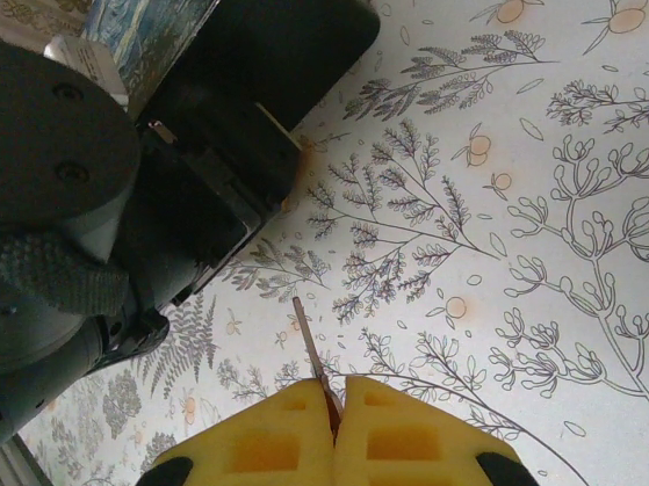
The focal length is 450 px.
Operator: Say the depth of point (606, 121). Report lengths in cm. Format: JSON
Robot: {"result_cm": 15.9}
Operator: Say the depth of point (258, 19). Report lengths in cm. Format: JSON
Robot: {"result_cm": 20.4}
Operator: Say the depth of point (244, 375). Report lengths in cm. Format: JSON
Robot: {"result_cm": 27.9}
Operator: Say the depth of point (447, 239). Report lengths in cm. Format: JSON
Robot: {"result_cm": 19.6}
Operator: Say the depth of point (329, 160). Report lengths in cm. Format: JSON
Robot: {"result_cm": 25.7}
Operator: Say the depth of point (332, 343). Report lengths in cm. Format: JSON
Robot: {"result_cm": 23.3}
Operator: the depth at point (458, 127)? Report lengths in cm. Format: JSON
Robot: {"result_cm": 20.1}
